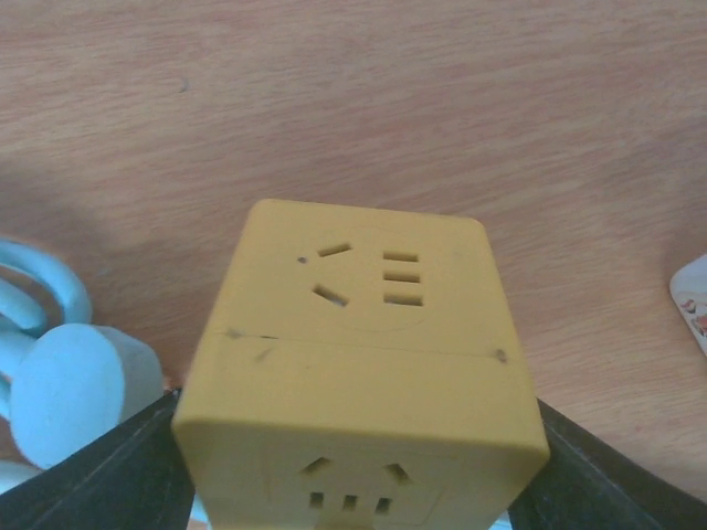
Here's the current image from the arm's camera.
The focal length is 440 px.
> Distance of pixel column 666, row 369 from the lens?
The depth is 0.147 meters.
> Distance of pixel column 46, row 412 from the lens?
The depth is 0.108 meters.
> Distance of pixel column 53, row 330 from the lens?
The depth is 0.113 meters.
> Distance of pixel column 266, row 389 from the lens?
The depth is 0.068 meters.
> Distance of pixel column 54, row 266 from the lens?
The depth is 0.125 meters.
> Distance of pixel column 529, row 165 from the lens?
The depth is 0.153 meters.
